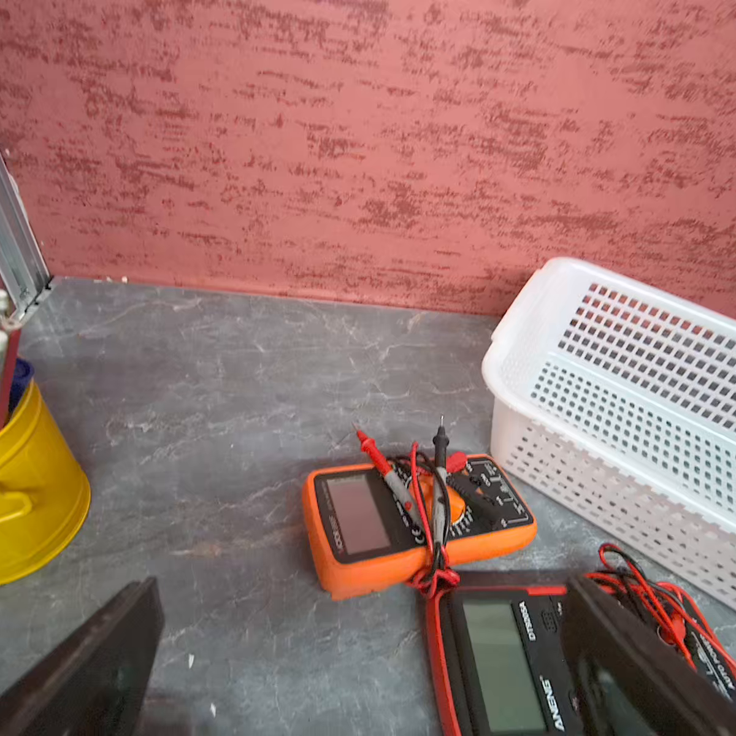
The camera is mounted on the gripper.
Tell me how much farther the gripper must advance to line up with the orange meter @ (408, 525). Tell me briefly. 0.144 metres.
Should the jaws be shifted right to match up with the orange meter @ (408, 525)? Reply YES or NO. YES
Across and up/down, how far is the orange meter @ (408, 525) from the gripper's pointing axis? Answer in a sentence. Move the gripper 0.036 metres to the right and 0.131 metres down.
